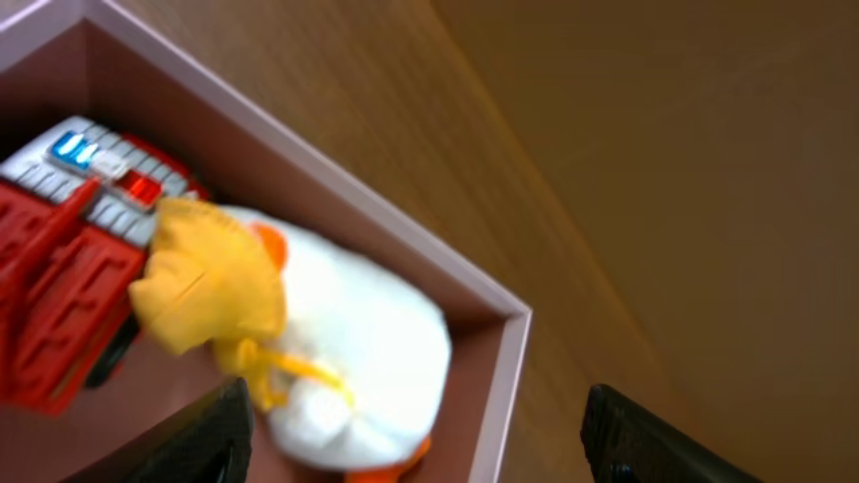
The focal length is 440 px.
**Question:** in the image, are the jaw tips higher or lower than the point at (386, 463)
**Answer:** higher

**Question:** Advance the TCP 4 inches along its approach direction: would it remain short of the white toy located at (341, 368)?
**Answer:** no

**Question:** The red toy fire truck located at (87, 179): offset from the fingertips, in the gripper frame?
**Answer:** 3.8 inches to the left; 1.4 inches up; 1.9 inches forward

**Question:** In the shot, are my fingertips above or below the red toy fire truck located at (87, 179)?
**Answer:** below

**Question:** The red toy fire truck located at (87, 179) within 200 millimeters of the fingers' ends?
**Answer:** yes

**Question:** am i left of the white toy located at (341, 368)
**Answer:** no

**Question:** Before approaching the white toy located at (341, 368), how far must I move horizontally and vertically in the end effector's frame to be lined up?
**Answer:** 1.2 inches to the left; 1.3 inches down

